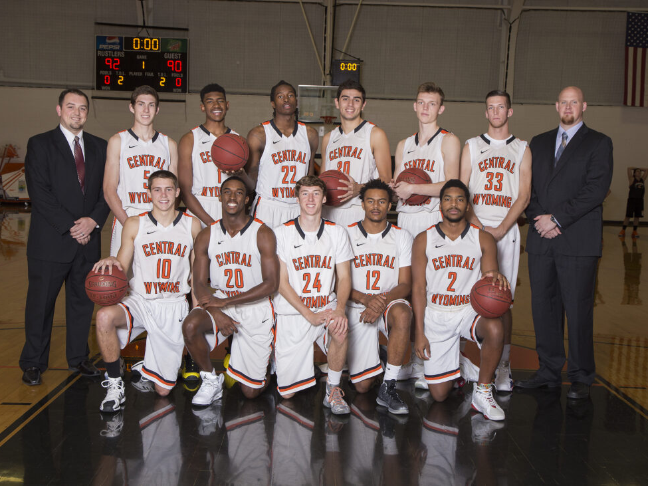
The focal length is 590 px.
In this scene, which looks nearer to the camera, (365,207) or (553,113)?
(365,207)

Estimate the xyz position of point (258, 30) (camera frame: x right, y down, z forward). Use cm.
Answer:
(-156, -507, 1411)

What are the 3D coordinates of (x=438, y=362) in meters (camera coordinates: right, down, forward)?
(0.71, 0.74, 3.66)

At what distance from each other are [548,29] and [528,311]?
412 inches

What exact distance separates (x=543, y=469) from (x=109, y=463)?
2.04 m

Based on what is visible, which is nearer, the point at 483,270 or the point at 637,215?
the point at 483,270

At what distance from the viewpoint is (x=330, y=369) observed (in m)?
3.57

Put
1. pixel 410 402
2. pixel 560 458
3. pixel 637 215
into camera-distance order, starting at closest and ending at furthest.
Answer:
pixel 560 458, pixel 410 402, pixel 637 215

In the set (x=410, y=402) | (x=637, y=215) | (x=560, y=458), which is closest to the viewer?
(x=560, y=458)

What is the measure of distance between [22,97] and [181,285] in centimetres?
1335

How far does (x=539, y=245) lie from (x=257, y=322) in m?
1.94

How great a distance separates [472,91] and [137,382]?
1272 centimetres

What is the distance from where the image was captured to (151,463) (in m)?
2.74

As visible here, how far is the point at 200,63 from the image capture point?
1421cm

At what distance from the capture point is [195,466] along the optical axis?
8.96 ft

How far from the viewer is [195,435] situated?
308 centimetres

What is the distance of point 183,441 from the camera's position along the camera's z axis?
299 cm

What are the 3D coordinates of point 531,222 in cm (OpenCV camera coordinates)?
(142, -14, 404)

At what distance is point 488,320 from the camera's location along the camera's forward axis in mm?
3473

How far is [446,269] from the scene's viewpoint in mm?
3714

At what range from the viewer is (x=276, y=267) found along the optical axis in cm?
363

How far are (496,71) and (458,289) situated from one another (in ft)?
39.6

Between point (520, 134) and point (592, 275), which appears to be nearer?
point (592, 275)
